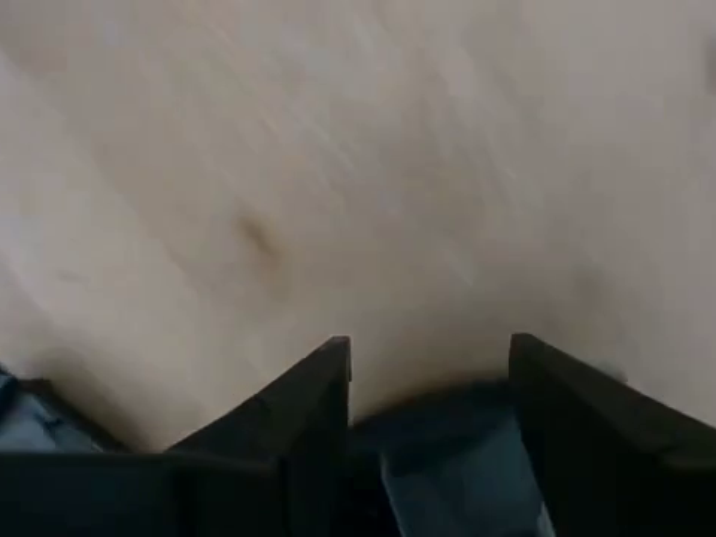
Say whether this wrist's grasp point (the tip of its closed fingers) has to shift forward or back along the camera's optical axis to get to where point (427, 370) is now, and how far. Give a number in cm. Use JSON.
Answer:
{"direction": "forward", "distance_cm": 3.9}

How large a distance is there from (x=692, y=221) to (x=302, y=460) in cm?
12.6

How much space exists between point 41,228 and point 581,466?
16.3 cm

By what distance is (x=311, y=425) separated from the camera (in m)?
0.07

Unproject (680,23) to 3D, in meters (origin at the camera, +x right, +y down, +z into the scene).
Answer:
(0.084, -0.064, 0.122)

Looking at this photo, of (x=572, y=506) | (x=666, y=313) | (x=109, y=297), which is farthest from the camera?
(x=109, y=297)

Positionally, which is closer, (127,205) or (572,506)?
(572,506)

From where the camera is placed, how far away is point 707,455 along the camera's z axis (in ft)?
0.18

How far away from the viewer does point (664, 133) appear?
127mm

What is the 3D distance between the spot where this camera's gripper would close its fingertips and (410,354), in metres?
0.04

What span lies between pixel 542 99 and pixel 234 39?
8.7 centimetres

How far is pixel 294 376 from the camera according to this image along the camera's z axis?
83 millimetres

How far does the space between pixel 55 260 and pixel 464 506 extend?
0.486ft

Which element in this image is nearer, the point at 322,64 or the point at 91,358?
the point at 322,64

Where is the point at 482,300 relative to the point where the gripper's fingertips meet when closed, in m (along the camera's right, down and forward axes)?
(0.021, -0.010, 0.033)

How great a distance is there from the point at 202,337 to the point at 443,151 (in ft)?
0.31

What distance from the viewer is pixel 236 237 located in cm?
14.8

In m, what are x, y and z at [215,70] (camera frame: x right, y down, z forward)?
(-0.041, -0.056, 0.140)

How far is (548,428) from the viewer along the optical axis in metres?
0.08

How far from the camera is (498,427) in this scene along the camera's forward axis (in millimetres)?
142

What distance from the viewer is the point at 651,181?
0.426ft

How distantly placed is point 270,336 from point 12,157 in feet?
0.32

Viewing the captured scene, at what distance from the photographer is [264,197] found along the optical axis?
5.69 inches

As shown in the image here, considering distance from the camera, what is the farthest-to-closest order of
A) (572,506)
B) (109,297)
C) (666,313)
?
(109,297) → (666,313) → (572,506)

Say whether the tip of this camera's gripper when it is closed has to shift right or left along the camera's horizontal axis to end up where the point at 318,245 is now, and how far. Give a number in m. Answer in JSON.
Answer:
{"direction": "left", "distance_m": 0.027}

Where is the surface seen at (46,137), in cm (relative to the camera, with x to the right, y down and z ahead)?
(-9.4, -3.9, 15.0)
